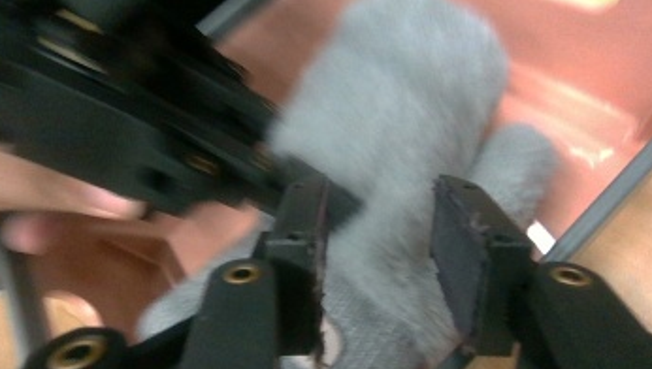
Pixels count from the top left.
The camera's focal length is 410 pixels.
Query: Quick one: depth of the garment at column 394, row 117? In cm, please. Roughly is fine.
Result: about 16 cm
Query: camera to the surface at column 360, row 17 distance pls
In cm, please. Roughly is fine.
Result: about 19 cm
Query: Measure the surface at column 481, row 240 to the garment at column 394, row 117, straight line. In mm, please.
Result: about 92 mm
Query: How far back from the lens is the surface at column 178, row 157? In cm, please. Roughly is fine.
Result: about 12 cm
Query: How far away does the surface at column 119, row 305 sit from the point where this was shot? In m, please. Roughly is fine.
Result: about 0.21 m
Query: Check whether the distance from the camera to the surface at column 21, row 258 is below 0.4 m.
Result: yep
